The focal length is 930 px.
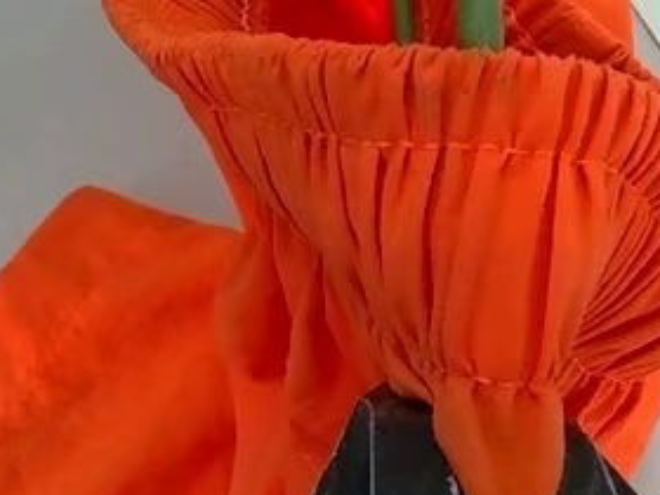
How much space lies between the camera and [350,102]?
0.242 feet

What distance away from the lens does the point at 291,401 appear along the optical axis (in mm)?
125

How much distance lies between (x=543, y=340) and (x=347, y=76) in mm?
25

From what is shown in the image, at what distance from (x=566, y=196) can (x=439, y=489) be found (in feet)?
0.079

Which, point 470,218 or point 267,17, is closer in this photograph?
point 470,218

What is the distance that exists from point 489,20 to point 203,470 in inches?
7.53

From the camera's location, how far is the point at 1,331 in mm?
262

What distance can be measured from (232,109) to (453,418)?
3.5 centimetres

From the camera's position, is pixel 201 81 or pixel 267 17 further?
pixel 267 17

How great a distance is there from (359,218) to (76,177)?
9.36 inches

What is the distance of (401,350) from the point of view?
77mm

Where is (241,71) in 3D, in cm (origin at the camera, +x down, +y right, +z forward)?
(-1.5, -0.7, 8.1)

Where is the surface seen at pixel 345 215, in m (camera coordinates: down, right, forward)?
(-0.002, 0.001, 0.078)

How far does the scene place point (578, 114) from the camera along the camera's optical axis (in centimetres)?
6.9

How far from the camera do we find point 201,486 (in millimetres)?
249

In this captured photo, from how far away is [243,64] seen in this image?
0.081m

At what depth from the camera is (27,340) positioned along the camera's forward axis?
26.1 cm

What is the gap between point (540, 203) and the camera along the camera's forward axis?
0.071 m

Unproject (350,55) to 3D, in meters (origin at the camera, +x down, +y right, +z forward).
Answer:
(-0.014, 0.002, 0.073)
